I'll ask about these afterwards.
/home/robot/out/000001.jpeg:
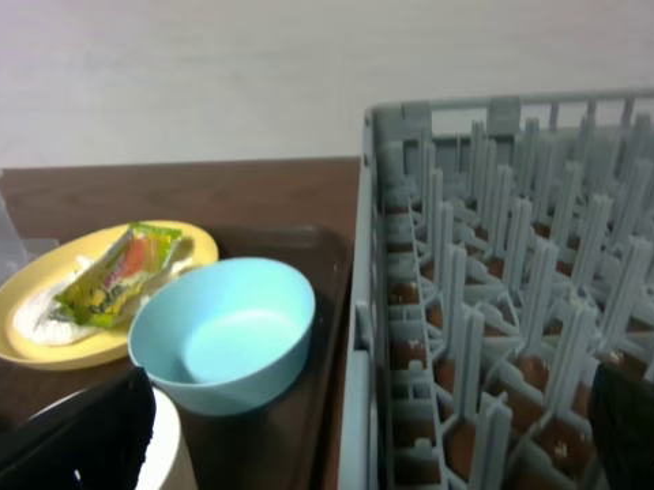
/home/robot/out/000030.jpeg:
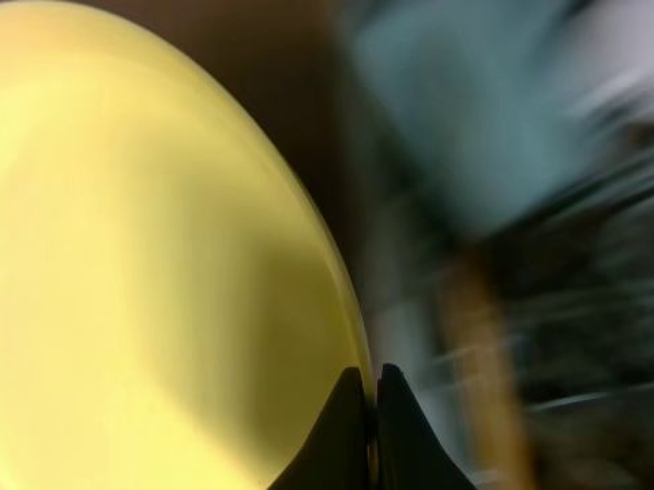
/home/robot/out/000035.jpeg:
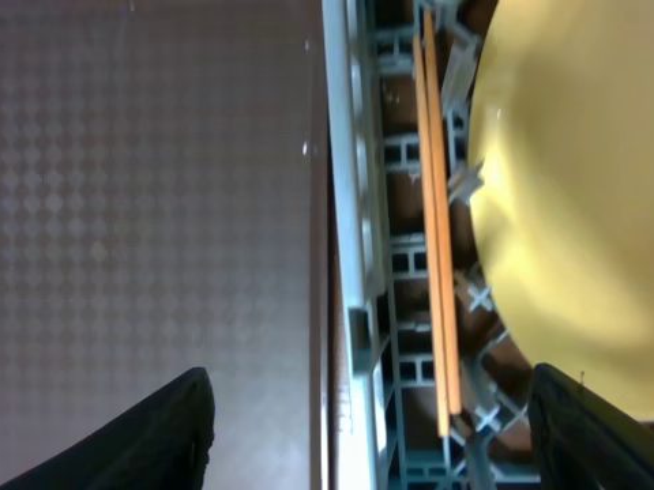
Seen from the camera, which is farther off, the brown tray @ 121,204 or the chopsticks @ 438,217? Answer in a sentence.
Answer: That's the brown tray.
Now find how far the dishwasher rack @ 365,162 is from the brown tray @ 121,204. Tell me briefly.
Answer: Straight line: 20.1 centimetres.
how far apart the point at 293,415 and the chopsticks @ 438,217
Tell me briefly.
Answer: About 16.2 centimetres, straight-line.
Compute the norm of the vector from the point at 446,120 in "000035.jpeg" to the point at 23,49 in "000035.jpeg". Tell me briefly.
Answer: Straight line: 30.4 centimetres.
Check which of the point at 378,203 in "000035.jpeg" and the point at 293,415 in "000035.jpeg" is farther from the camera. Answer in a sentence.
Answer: The point at 293,415 in "000035.jpeg" is deeper.
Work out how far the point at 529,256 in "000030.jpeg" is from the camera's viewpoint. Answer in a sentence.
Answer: The depth is 25.8 centimetres.
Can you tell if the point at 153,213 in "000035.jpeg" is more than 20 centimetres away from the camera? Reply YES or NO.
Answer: YES
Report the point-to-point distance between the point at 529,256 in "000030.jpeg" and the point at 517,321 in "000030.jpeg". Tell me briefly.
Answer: Roughly 4.0 centimetres in a straight line.
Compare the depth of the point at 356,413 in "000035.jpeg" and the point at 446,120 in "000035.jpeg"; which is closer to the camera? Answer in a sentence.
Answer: That would be the point at 356,413 in "000035.jpeg".
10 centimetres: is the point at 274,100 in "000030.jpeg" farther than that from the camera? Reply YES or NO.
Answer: YES
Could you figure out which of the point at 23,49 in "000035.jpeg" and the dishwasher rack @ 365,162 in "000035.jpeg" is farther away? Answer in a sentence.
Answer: The point at 23,49 in "000035.jpeg" is deeper.
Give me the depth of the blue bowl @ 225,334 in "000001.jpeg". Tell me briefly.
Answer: Close to 33.5 centimetres.
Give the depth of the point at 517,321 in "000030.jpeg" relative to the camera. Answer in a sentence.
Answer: Its depth is about 25.4 centimetres.
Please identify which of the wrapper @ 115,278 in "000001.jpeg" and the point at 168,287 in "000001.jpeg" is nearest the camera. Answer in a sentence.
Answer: The point at 168,287 in "000001.jpeg" is closer to the camera.
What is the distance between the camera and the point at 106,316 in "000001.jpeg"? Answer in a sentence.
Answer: The camera is 33.7 centimetres from the point at 106,316 in "000001.jpeg".
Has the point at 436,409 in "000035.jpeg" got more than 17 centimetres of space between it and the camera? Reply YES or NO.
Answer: YES
